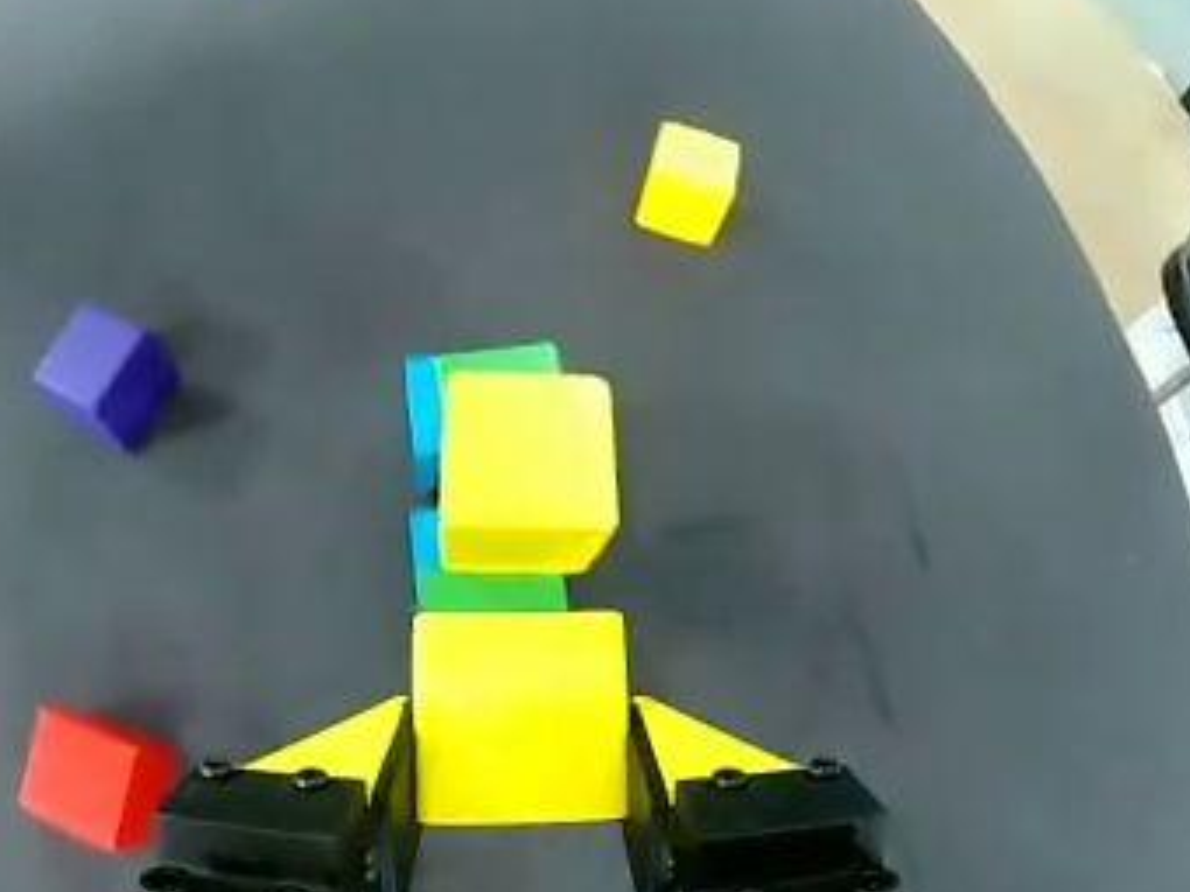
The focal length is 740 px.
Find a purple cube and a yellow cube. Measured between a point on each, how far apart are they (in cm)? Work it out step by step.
Purple cube: at (110, 369), depth ≈ 18.8 cm
Yellow cube: at (530, 449), depth ≈ 12.7 cm
Difference in the image plane ≈ 12.6 cm
Depth difference = 18.8 - 12.7 = 6.1 cm
Straight-line distance = √(difference in the image plane² + depth difference²) = √(12.6² + 6.1²) = 14.0 cm
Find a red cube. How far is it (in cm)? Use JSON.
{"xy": [99, 778], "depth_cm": 14.2}
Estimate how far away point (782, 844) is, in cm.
6.7
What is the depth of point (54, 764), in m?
0.141
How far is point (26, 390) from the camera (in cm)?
21.3
